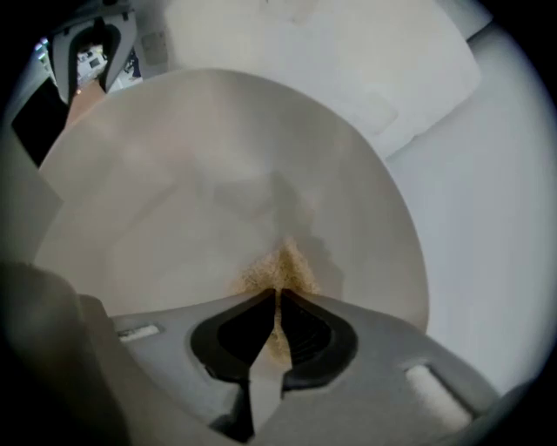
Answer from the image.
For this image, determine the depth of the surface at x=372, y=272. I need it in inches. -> 5.3 in
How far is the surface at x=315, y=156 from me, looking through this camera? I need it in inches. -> 5.5 in
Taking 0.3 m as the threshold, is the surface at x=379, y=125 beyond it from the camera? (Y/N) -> N
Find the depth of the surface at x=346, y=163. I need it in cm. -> 14.8 cm
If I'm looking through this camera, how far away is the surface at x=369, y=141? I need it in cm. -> 18.1 cm
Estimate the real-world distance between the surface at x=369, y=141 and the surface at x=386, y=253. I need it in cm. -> 18.8 cm
